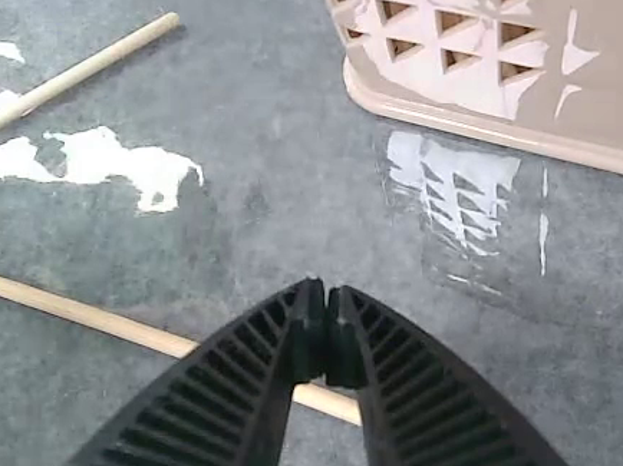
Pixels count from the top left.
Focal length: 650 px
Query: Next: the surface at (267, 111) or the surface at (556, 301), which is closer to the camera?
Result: surface at (556, 301)
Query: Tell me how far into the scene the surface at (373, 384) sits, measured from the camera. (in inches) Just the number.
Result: 4.0
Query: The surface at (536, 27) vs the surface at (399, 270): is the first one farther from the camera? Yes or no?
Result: No
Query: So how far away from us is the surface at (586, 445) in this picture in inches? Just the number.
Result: 6.2
